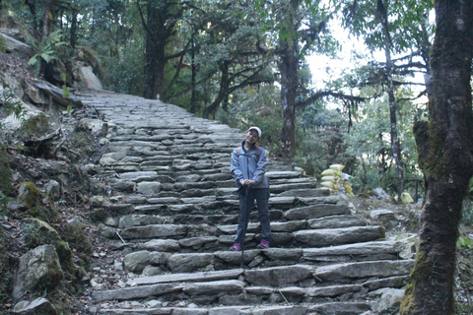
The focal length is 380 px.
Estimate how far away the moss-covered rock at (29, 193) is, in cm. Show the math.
Opposite edges: (28, 181), (28, 208)
Physical size ≈ 33.2 cm
Size in the image = 208 − 181 = 27 px
Distance from the camera = focal length × physical size ÷ size in the image = 380 × 33.2 ÷ 27 = 467.3 cm
